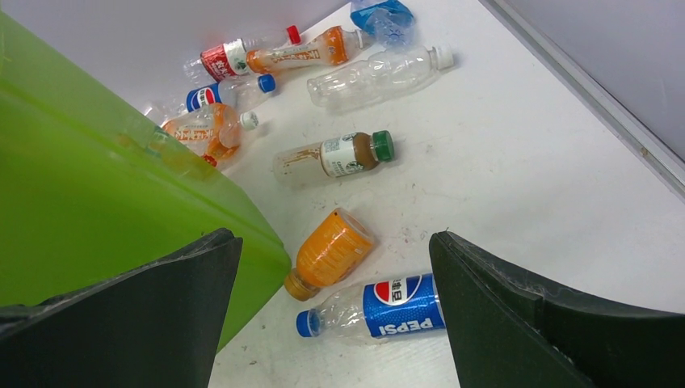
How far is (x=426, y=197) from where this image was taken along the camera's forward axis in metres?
0.443

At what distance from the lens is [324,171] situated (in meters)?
0.483

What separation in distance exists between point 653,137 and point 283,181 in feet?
1.467

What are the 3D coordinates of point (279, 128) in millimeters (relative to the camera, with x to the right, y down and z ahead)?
(-103, -111, 603)

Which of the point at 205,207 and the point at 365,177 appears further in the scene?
the point at 365,177

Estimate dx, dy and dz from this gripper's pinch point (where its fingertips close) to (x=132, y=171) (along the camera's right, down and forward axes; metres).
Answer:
(-0.157, -0.035, 0.120)

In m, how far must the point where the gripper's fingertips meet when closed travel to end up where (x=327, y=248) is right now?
0.257

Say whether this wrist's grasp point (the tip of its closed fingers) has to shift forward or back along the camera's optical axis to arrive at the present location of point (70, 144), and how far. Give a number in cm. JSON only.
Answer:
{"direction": "forward", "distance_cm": 7.5}

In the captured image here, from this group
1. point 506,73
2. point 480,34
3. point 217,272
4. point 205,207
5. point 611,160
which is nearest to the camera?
point 217,272

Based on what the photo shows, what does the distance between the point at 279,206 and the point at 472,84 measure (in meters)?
0.327

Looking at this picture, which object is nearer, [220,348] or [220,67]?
[220,348]

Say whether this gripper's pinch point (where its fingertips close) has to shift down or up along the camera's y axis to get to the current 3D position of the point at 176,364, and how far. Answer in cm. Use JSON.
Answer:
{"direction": "down", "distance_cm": 2.8}

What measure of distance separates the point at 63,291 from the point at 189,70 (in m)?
0.505

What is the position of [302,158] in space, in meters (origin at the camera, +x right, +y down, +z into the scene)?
(-0.052, -0.049, 0.485)

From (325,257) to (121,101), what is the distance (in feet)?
0.912

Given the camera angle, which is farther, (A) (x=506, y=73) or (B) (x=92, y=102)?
(A) (x=506, y=73)

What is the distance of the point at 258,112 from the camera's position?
643 millimetres

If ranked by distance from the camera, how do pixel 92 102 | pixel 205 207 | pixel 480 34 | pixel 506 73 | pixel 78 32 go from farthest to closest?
1. pixel 78 32
2. pixel 480 34
3. pixel 506 73
4. pixel 205 207
5. pixel 92 102

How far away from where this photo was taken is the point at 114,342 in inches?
2.68

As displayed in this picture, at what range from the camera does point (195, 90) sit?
0.662 meters

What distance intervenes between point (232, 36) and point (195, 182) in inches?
16.18

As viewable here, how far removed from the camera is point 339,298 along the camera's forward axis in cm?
39.3

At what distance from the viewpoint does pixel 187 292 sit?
0.101m

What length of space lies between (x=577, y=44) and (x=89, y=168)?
21.83 inches

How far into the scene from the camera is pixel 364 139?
460mm

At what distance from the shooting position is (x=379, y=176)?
48.3 cm

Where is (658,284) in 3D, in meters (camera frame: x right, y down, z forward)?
(0.292, 0.084, 0.317)
